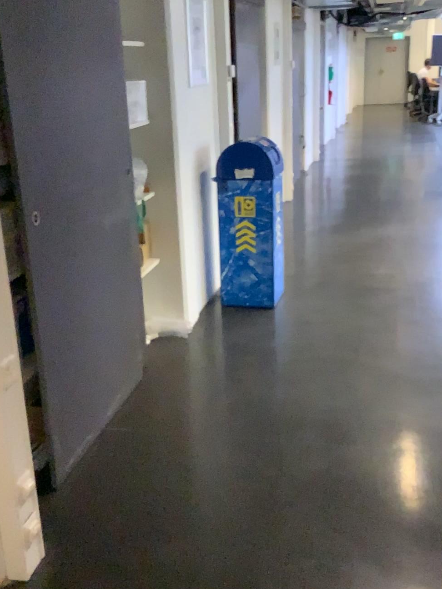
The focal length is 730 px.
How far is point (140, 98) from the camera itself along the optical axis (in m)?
3.93

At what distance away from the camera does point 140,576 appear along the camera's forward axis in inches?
91.7

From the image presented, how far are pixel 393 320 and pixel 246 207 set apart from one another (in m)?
1.15

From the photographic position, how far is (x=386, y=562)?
2.34 metres

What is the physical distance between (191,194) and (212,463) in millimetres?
2095

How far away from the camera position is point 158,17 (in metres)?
3.91

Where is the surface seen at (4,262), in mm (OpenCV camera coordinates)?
(-641, -95, 2174)

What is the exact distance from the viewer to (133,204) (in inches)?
149

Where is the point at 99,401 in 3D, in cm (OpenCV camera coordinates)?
(-53, 47, 321)

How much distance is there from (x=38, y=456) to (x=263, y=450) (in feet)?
2.98

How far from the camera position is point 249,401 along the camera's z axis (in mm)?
3486

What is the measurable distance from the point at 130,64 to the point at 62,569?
254 cm

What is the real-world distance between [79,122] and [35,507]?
4.84 feet

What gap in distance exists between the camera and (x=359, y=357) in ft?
12.9

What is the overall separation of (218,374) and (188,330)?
0.72 meters

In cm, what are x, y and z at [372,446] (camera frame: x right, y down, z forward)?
(63, 63, 303)

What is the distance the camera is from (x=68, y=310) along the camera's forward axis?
288 cm

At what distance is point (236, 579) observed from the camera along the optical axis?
230cm
